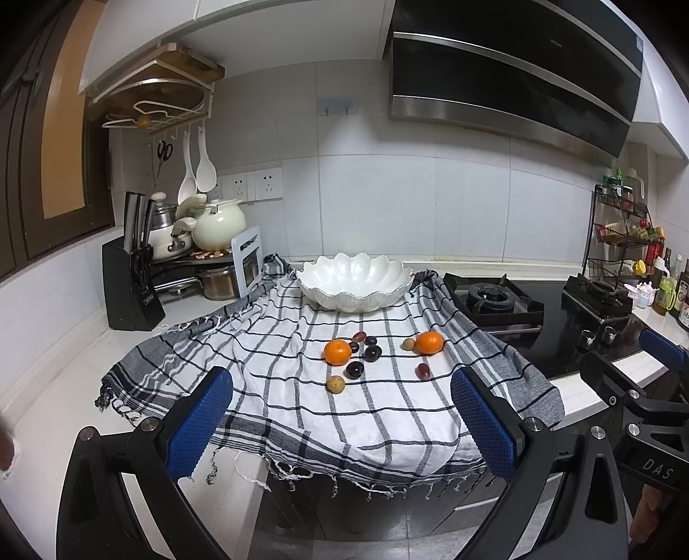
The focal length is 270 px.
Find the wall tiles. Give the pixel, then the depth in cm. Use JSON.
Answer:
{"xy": [388, 207], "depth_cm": 72.4}

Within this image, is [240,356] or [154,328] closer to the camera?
[240,356]

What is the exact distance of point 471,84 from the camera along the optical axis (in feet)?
1.44

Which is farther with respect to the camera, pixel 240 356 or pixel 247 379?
pixel 240 356

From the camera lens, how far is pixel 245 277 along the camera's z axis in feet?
2.25

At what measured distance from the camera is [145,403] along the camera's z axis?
12.42 inches

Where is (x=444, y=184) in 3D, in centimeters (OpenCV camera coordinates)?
(29.9, -31.5, 68.3)

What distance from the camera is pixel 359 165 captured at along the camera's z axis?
2.224 ft

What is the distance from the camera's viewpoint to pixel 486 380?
13.83 inches

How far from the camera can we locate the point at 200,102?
0.49 meters

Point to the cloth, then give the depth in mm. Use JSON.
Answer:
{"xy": [302, 409], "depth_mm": 329}

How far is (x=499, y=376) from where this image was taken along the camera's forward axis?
1.159 ft

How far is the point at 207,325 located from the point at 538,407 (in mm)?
637

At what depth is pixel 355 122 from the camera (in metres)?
0.63

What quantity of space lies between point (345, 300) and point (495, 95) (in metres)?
0.65

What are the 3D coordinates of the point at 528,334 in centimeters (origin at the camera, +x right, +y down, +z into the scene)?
(40.1, 9.0, 45.9)

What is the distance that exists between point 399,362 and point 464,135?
25.96 inches

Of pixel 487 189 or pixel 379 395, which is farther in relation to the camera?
pixel 487 189

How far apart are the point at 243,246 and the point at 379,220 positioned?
388 mm
